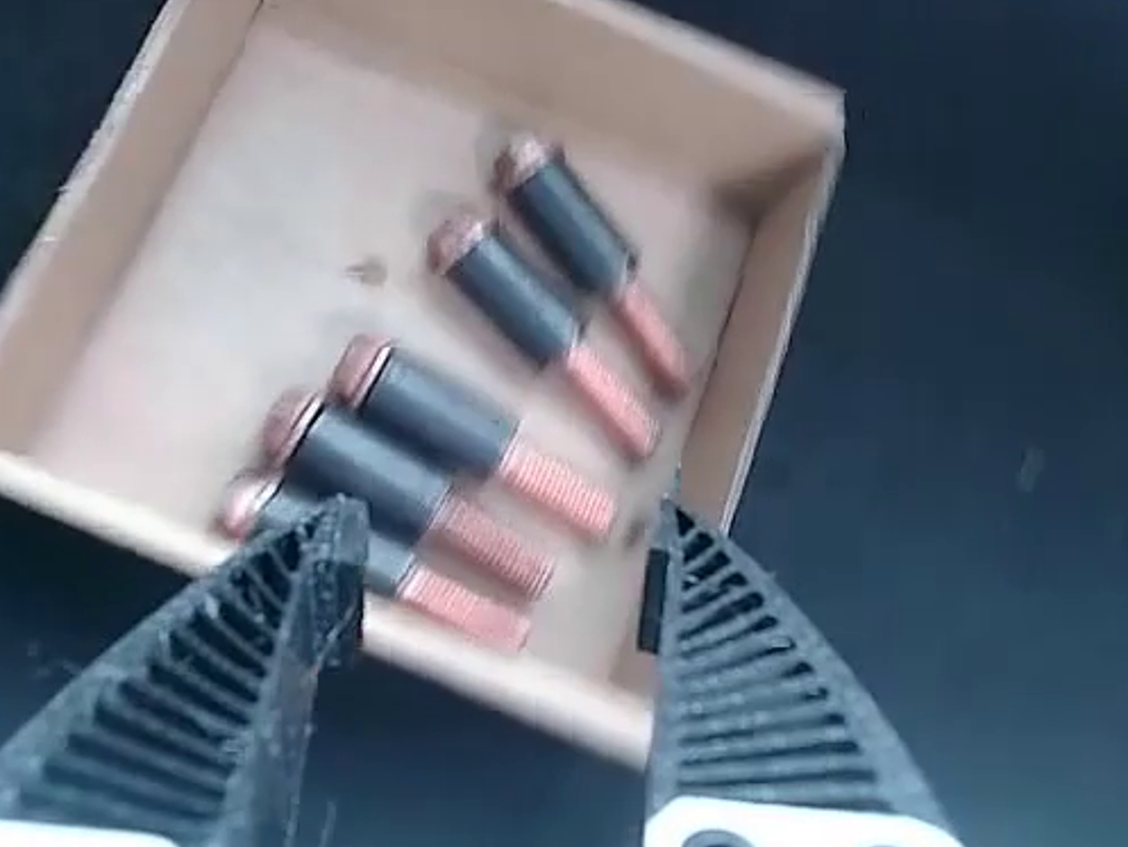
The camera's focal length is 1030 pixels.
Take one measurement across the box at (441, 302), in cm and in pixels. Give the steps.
Physical span ≈ 17.6 cm
Edges: (87, 149), (754, 438)
Apparent span = √((754 - 87)² + (438 - 149)²) = 727 px
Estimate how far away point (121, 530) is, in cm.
21.6
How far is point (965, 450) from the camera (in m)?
0.291
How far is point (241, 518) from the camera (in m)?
0.244
